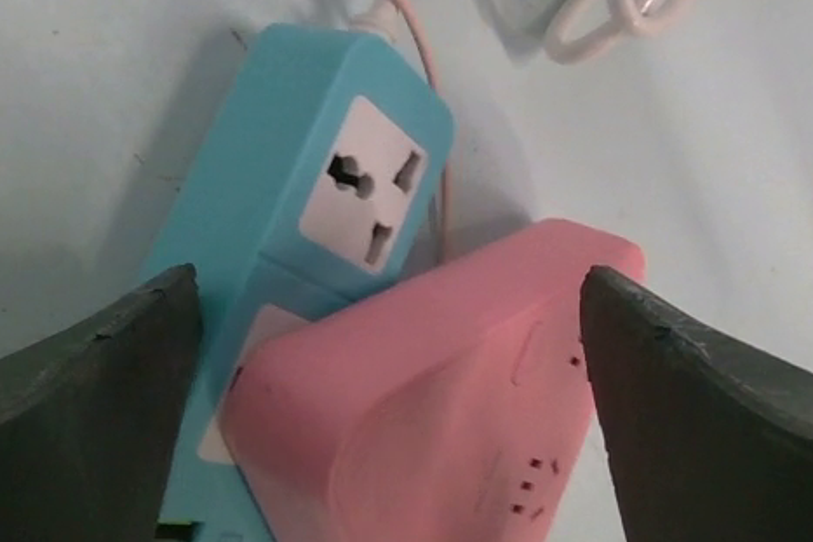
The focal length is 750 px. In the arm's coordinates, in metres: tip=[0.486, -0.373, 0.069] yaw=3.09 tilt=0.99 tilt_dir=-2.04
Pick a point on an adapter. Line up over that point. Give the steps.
Adapter: pixel (408, 413)
Where the gripper would land: (332, 271)
Error right in the picture ≈ 0.004 m
Error up in the picture ≈ -0.027 m
Picture right, in the arm's axes = (cos(yaw), sin(yaw)) = (cos(3.09), sin(3.09)) = (-0.999, 0.052)
Picture up, in the arm's axes = (-sin(yaw), cos(yaw)) = (-0.052, -0.999)
Move = error right × picture right + error up × picture up = 0.004 × (-0.999, 0.052) + (-0.027) × (-0.052, -0.999) = (-0.003, 0.027) m
New position = tip + move = (0.486, -0.373) + (-0.003, 0.027) = (0.483, -0.346) m
Distance to move = √((-0.003)² + 0.027²) = 0.027 m
Lined up already (within 0.02 m)? 0.027 ≥ 0.02, so no
